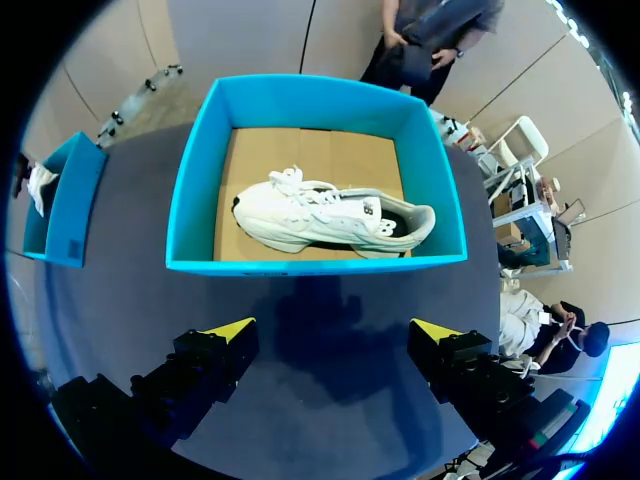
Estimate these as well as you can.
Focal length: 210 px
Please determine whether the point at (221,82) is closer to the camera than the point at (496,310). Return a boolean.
true
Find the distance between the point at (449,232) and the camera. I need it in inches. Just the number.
11.2
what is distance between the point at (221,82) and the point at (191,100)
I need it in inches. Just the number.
63.1
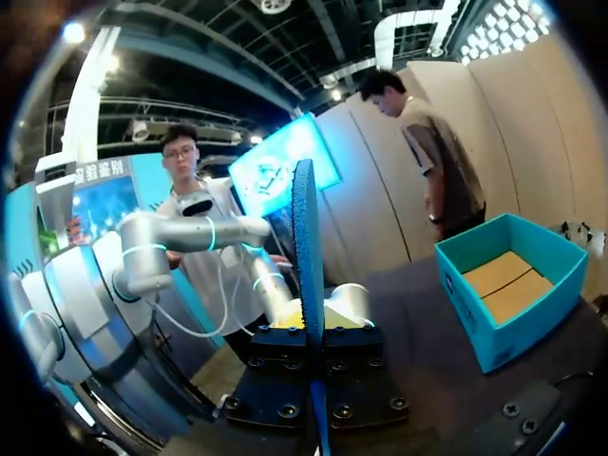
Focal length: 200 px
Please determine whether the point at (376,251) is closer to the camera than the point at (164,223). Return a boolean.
false
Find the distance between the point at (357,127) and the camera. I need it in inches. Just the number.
62.3
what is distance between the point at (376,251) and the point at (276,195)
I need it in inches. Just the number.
44.1
